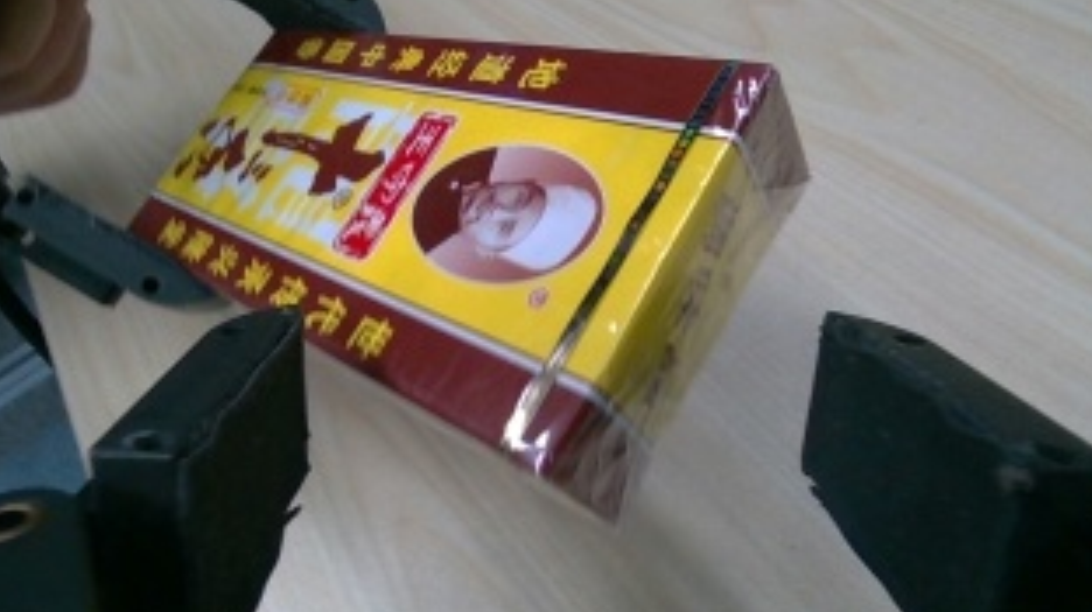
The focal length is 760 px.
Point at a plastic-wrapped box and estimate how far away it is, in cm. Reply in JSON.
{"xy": [505, 204], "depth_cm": 10.4}
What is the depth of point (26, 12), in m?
0.18
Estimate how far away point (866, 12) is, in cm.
23.1
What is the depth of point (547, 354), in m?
0.09
